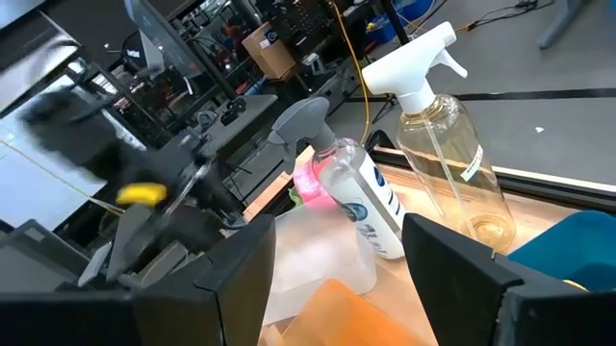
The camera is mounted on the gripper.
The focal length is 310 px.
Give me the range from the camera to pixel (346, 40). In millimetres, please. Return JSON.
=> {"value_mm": 2794}
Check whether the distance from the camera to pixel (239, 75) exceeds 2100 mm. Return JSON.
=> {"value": true}
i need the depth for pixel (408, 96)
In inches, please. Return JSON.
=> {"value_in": 12.0}
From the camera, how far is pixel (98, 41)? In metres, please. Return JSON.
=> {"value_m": 3.205}
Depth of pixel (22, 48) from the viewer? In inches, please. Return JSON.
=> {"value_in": 117.7}
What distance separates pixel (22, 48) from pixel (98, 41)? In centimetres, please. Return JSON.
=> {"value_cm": 63.6}
